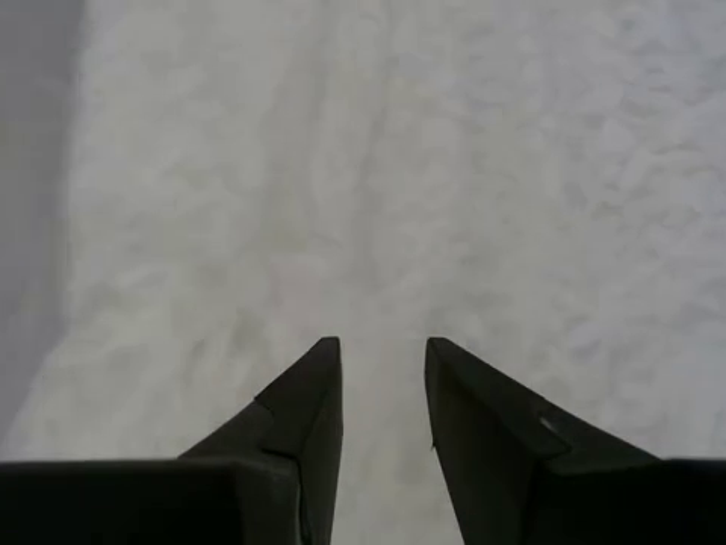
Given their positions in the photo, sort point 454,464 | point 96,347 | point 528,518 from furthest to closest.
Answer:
point 96,347 → point 454,464 → point 528,518

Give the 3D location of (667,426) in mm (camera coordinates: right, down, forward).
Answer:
(143, 72, 235)

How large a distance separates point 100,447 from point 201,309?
6.8 centimetres

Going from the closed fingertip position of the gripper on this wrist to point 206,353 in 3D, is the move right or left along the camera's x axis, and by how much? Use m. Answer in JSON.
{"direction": "left", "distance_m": 0.071}

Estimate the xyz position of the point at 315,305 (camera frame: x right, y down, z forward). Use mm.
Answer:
(-21, 14, 215)

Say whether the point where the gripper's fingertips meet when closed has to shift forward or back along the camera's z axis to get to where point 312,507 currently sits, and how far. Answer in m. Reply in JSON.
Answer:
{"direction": "back", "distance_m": 0.043}

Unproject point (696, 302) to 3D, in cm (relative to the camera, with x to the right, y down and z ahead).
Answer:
(16.5, 1.5, 25.0)

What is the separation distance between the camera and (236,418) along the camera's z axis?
6.9 centimetres

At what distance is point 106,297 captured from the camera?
0.203 meters

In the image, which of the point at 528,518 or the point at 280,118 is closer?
the point at 528,518

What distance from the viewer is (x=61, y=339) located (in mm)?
209

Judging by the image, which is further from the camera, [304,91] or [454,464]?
[304,91]

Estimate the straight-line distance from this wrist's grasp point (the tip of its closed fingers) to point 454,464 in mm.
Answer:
30

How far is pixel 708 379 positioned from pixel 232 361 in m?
0.228

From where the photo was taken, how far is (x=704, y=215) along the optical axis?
0.849 ft

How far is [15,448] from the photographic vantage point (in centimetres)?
17.8

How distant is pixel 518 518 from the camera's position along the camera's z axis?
0.064 m

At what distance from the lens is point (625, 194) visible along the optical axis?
0.251 metres

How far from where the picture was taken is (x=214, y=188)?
216mm

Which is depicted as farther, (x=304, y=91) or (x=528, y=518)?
(x=304, y=91)

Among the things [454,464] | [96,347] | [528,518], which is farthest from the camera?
[96,347]

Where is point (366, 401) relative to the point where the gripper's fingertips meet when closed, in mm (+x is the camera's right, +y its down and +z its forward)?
(-3, 36, 104)

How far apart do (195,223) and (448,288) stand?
0.118 metres

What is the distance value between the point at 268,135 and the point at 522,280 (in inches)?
5.36

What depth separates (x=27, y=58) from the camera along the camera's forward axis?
0.225m

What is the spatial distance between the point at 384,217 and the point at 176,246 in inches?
3.74

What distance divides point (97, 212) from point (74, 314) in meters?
0.046
